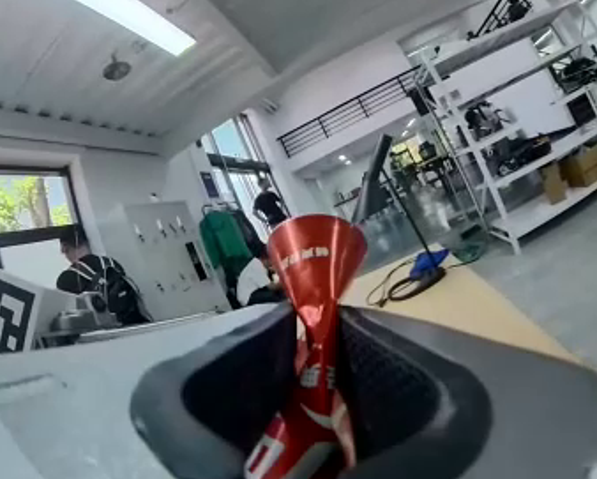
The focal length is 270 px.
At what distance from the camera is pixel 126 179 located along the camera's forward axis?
8.913 ft

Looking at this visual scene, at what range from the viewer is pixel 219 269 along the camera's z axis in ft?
11.71

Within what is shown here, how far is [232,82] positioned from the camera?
265.3 cm

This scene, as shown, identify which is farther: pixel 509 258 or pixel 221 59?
pixel 221 59

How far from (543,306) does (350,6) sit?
9.748 ft

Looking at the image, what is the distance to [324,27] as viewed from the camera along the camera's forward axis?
2200mm

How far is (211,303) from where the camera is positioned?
8.943ft

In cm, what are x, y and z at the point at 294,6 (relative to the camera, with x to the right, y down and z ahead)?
(-7.1, -199.7, 176.8)

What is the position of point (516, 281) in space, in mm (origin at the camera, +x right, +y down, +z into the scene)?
(1519, 372, 1595)

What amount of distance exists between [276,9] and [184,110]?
65.17 inches

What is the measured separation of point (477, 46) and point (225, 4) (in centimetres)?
223.0

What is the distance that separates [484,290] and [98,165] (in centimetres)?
326.6

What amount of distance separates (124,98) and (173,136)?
1053 mm

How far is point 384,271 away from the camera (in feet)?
3.92

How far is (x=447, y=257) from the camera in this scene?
0.95 meters

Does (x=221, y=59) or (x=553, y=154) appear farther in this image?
(x=221, y=59)

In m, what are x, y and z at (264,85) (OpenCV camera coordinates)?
(-0.403, -1.662, 2.602)

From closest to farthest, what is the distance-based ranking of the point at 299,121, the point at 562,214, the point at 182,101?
1. the point at 562,214
2. the point at 182,101
3. the point at 299,121

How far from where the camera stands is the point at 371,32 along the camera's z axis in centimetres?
221.8

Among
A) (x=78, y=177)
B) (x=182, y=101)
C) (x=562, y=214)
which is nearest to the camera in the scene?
(x=562, y=214)

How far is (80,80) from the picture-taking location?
63.36 inches

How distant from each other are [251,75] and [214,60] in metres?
0.53
